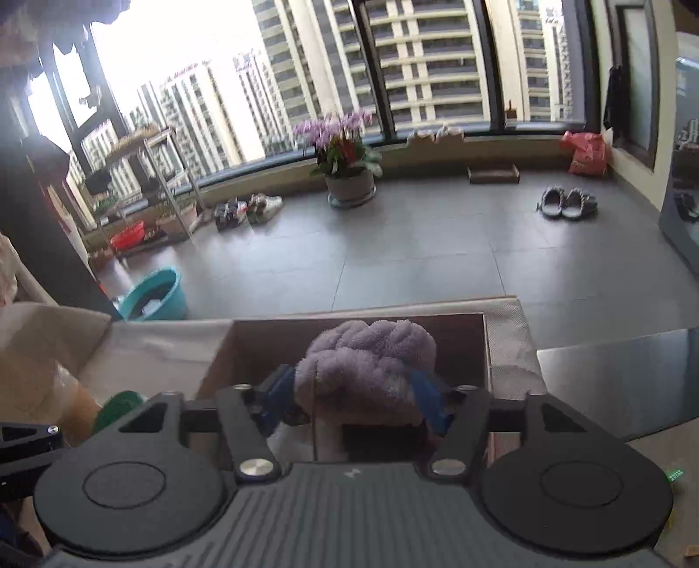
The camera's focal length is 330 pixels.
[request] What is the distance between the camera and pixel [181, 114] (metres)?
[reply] 1.91 meters
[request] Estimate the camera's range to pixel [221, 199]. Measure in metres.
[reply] 2.20 meters
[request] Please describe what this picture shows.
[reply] A gripper with blue fingertips holds a fluffy light purple item at an open box, with a grey-tiled floor, shoes, a potted flowering plant and large windows facing high-rise buildings beyond.
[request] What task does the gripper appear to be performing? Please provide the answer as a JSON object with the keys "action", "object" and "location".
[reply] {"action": "picking up or placing", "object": "fluffy light purple item", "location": "open box"}
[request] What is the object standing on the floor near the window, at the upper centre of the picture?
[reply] A potted plant with pink-purple flowers
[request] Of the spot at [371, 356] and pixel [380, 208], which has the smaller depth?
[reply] the spot at [371, 356]
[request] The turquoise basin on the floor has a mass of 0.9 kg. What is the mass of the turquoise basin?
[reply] 0.9 kg
